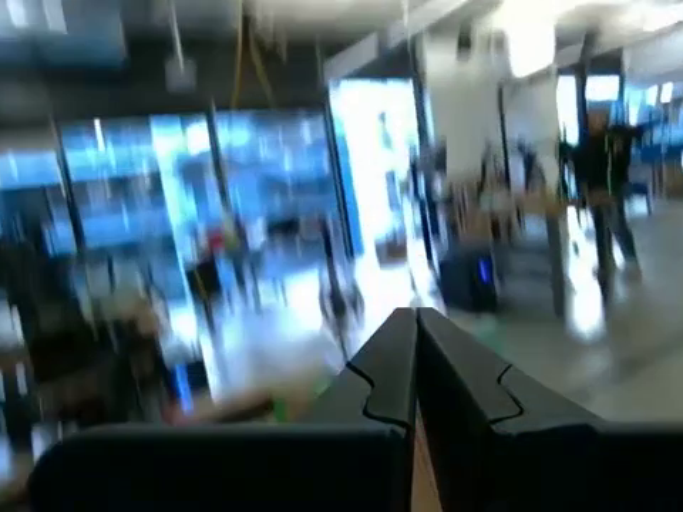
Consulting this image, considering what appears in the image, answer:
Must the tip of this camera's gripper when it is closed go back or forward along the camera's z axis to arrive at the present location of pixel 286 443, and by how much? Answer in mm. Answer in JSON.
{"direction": "back", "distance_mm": 72}

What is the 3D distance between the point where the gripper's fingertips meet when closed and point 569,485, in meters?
0.070

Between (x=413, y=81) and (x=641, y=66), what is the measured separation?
1953 mm

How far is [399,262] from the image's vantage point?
3916 mm

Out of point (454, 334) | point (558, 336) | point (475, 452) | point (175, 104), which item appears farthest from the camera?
point (175, 104)

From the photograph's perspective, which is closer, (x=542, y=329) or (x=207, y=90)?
(x=542, y=329)

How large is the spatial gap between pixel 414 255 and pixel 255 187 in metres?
1.428

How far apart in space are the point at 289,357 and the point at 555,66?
10.427 feet

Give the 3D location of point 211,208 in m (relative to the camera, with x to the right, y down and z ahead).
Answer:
(-1.025, -0.379, 3.774)

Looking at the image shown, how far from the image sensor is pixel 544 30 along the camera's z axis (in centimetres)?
369.5

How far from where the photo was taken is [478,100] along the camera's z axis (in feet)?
12.342

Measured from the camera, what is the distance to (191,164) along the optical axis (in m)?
3.746

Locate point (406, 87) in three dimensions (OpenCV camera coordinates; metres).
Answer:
(0.544, -1.407, 3.827)

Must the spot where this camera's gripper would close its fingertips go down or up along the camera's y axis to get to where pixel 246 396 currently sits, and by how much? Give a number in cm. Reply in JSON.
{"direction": "down", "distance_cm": 23.2}

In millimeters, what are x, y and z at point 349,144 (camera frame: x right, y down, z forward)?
(72, -933, 3880)

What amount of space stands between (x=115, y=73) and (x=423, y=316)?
4128mm

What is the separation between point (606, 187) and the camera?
353.1 centimetres

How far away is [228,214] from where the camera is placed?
379.6 centimetres

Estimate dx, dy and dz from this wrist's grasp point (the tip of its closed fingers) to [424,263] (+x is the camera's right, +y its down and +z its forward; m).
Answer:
(0.688, 0.048, 3.773)

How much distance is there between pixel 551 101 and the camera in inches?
146.18

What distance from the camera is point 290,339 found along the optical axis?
3.091 meters

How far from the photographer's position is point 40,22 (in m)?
3.277

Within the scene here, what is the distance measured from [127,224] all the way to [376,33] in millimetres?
2489

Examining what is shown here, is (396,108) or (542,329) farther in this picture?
(396,108)

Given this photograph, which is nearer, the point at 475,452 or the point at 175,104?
the point at 475,452

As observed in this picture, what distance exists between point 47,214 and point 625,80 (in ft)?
15.515

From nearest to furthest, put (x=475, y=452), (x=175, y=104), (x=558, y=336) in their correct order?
(x=475, y=452), (x=558, y=336), (x=175, y=104)
